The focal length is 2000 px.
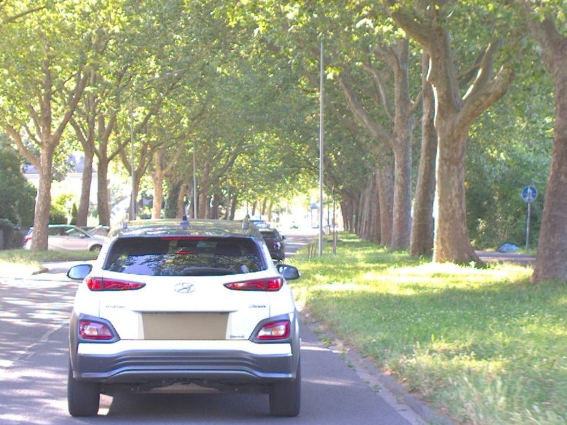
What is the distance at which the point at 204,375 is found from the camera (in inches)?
572

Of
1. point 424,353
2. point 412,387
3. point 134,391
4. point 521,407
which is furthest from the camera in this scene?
point 424,353

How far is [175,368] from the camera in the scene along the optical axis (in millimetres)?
14465

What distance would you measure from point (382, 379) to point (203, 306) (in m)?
5.18

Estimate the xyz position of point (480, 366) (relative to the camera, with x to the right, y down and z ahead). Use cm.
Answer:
(177, 138, 1809)

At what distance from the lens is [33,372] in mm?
19998

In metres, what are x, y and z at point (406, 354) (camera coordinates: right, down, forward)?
(1.25, 1.43, 20.40)

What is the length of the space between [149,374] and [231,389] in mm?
749

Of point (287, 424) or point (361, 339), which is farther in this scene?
point (361, 339)

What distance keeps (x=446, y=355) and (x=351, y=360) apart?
171cm

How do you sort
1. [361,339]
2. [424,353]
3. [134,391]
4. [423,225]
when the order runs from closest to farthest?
[134,391], [424,353], [361,339], [423,225]

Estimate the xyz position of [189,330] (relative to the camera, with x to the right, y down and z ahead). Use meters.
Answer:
(-0.68, 0.85, 14.54)

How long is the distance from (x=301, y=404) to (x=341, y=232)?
5807 centimetres

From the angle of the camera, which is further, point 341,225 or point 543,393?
point 341,225

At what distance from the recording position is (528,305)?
28376 millimetres

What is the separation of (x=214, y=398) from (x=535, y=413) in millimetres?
2662

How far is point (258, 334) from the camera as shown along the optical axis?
14.6 m

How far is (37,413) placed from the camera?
15.9m

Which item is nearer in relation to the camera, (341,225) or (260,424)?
(260,424)

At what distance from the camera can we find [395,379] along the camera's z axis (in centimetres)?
1950

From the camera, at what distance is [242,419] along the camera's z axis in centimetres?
1552

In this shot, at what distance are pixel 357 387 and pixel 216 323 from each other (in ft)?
14.5

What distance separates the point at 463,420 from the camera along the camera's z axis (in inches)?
585
